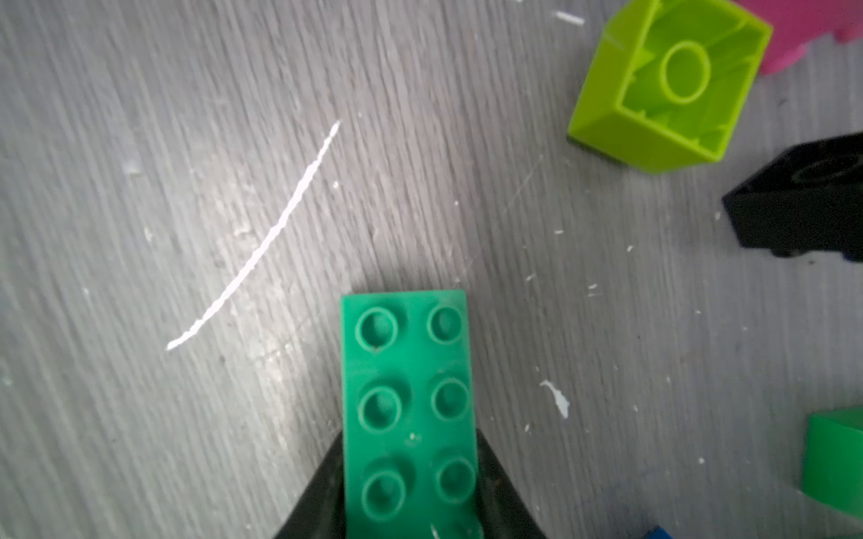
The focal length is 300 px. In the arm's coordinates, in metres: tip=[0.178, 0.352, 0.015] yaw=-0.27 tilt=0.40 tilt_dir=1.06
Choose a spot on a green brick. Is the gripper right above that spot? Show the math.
Green brick: at (409, 420)
Where the gripper would land: (417, 444)
Offset right in the picture ~ -0.005 m
Offset up in the picture ~ 0.021 m
Picture right, in the arm's axes = (cos(yaw), sin(yaw)) = (cos(-0.27), sin(-0.27)) = (0.964, -0.267)
Picture up, in the arm's axes = (-sin(yaw), cos(yaw)) = (0.267, 0.964)
Move = offset right * picture right + offset up * picture up = -0.005 * (0.964, -0.267) + 0.021 * (0.267, 0.964) = (0.001, 0.022) m
Goal = tip + move = (0.178, 0.352) + (0.001, 0.022) = (0.179, 0.374) m
Length of the move = sqrt(0.001**2 + 0.022**2) = 0.022 m
Lined up (within 0.02 m)? 0.022 >= 0.02, so no
